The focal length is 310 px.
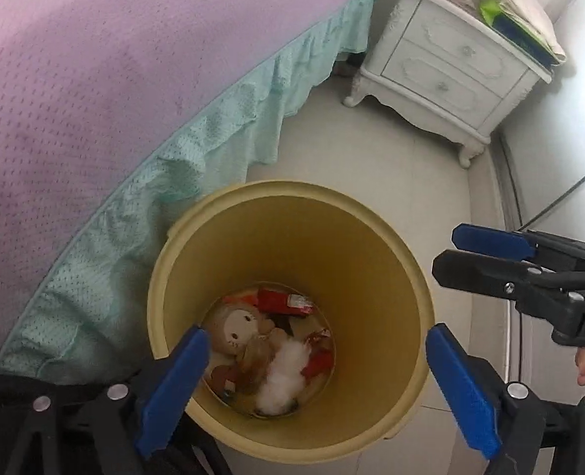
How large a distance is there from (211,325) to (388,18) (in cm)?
90.3

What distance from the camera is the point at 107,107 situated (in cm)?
12.6

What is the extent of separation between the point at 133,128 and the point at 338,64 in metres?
0.916

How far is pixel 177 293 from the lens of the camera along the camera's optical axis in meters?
0.283

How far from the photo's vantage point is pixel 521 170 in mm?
665

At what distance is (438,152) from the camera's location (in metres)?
0.899

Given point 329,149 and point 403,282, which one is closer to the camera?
point 403,282

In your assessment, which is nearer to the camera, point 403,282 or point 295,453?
point 295,453

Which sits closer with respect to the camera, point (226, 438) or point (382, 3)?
point (226, 438)

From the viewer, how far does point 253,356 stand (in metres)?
0.439

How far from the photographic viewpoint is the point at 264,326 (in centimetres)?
46.7

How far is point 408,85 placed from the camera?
30.53 inches

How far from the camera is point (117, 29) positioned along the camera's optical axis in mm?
104

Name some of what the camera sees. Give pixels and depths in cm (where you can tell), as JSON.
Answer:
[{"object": "yellow trash bin", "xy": [366, 234], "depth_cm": 33.6}, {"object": "plush doll", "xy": [238, 328], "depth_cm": 45.0}, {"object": "white nightstand", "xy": [455, 61], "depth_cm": 64.9}, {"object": "white fluffy wad", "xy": [282, 382], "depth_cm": 41.8}, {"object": "purple cover", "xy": [69, 66]}]

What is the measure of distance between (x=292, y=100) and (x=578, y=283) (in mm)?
558

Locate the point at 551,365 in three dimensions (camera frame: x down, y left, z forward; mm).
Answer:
(237, -478, 374)

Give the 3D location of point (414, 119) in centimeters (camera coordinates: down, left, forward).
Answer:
(-37.4, -37.4, 85.0)

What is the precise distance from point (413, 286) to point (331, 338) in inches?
8.87
